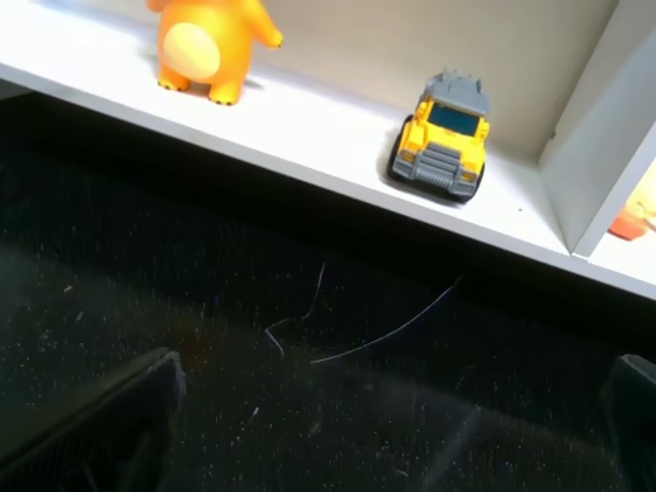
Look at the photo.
The picture puts the plush duck located at (x=655, y=200) at a depth of 13.9 inches.
The estimated depth of the yellow truck located at (x=439, y=155) from the camera is 11.1 inches.
The true width of the yellow truck located at (x=439, y=155) is 2.1 inches.
